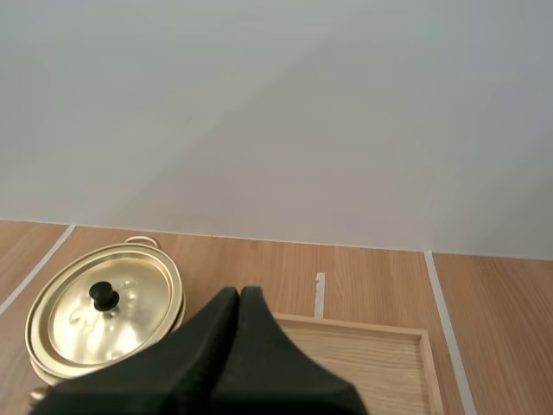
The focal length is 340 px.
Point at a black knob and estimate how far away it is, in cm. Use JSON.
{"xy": [106, 298], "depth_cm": 36.6}
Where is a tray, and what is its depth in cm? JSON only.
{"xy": [386, 360], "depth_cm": 38.8}
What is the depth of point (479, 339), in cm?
41.0
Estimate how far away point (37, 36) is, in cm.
38.7
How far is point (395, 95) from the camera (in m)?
0.375
